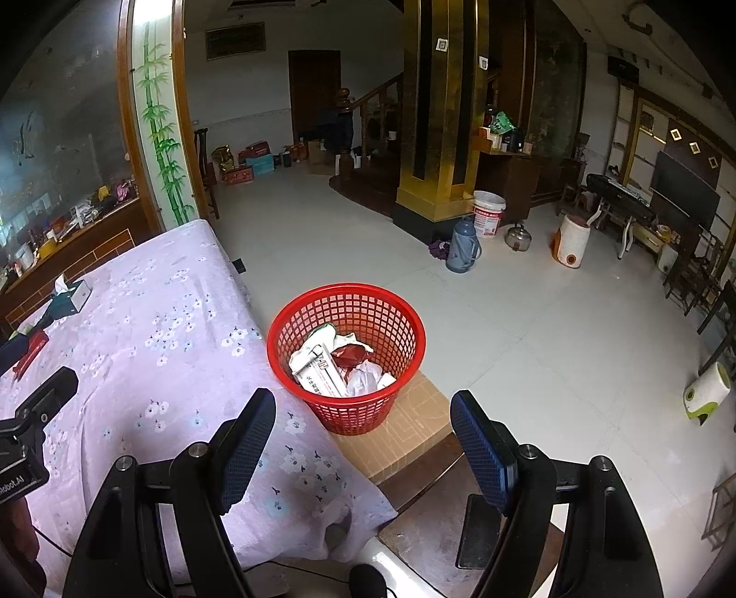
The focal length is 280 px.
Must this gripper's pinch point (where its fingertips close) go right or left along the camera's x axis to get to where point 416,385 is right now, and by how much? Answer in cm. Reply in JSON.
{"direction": "right", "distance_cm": 9.9}

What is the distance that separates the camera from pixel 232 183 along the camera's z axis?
3.538 m

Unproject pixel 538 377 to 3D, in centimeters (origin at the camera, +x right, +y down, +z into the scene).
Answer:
(88.9, 30.4, 120.6)

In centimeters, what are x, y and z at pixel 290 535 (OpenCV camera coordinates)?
(-7.4, 22.2, 21.7)

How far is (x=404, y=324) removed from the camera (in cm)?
41.0

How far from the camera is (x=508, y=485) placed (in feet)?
0.201

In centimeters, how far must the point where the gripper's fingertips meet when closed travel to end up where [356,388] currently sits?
24.1

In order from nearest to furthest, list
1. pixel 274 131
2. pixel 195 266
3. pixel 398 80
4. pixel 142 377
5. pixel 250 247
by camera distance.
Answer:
pixel 142 377 → pixel 195 266 → pixel 250 247 → pixel 398 80 → pixel 274 131

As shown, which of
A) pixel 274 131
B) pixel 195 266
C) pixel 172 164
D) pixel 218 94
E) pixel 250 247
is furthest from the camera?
pixel 274 131

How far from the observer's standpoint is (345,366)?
0.398 metres

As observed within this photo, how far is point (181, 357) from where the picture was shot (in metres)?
0.369

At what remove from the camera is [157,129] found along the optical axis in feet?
2.646

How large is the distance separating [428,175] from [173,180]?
1.604m

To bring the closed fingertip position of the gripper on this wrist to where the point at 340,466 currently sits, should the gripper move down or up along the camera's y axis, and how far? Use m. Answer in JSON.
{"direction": "down", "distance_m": 0.120}

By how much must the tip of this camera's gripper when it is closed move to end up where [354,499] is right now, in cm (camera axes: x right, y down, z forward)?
(-1.0, 17.2, 14.6)

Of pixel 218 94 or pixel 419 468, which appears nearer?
pixel 419 468

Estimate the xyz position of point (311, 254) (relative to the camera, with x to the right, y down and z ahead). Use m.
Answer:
(-0.373, -0.452, 1.986)

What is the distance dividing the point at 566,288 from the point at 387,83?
2802mm

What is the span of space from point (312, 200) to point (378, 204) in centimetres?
74.8

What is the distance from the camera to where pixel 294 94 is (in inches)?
138.77

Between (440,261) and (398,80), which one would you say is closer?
(440,261)

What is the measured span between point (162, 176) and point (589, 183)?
12.065ft

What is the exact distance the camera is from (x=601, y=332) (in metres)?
1.401

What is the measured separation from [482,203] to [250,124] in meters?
3.863

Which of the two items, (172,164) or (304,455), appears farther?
(172,164)

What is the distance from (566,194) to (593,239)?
2.651 ft

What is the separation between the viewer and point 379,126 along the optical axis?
9.379 feet
